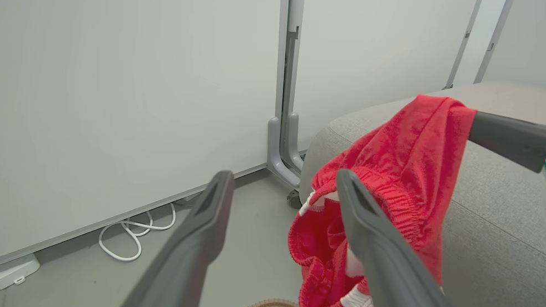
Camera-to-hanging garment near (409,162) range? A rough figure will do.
17 cm
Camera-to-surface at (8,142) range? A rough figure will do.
52 cm
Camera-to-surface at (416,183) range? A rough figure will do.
16 cm
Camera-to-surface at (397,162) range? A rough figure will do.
18 cm
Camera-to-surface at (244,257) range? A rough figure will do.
70 cm
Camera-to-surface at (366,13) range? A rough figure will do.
87 cm
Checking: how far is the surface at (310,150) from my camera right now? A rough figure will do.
64 cm
